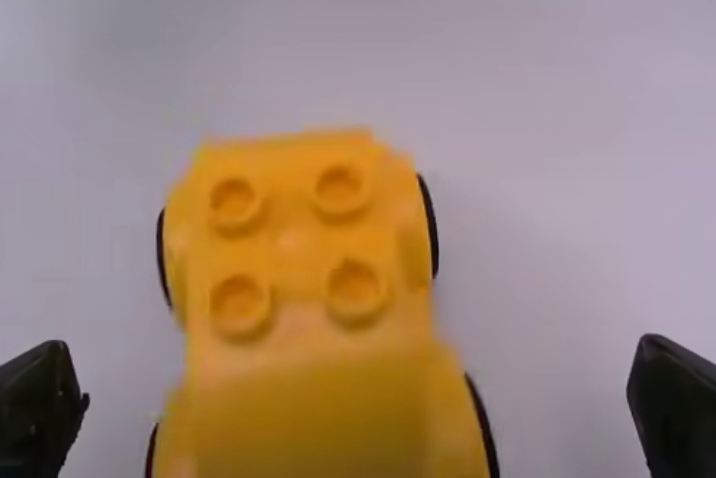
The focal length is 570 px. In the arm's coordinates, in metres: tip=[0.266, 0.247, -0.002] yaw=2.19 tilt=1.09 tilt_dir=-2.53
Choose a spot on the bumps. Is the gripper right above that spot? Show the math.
Bumps: at (240, 305)
Spot straight below the gripper: (354, 371)
Gap right in the picture ≈ -0.017 m
Gap up in the picture ≈ 0.004 m
Picture right, in the arm's axes = (cos(yaw), sin(yaw)) = (cos(2.19), sin(2.19)) = (-0.580, 0.814)
Picture up, in the arm's axes = (-sin(yaw), cos(yaw)) = (-0.814, -0.580)
Move = gap right × picture right + gap up × picture up = -0.017 × (-0.580, 0.814) + 0.004 × (-0.814, -0.580) = (0.007, -0.016) m
Goal = tip + move = (0.266, 0.247) + (0.007, -0.016) = (0.273, 0.231) m
Distance to move = √(0.007² + (-0.016)²) = 0.017 m
Lined up (within 0.02 m)? 0.017 < 0.02, so yes
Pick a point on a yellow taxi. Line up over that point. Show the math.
Yellow taxi: at (307, 259)
Spot straight below the gripper: (354, 371)
Gap right in the picture ≈ -0.007 m
Gap up in the picture ≈ 0.011 m
Picture right, in the arm's axes = (cos(yaw), sin(yaw)) = (cos(2.19), sin(2.19)) = (-0.580, 0.814)
Picture up, in the arm's axes = (-sin(yaw), cos(yaw)) = (-0.814, -0.580)
Move = gap right × picture right + gap up × picture up = -0.007 × (-0.580, 0.814) + 0.011 × (-0.814, -0.580) = (-0.005, -0.012) m
Goal = tip + move = (0.266, 0.247) + (-0.005, -0.012) = (0.261, 0.235) m
Distance to move = √((-0.005)² + (-0.012)²) = 0.013 m
Lined up to begin with (within 0.02 m)? 0.013 < 0.02, so yes
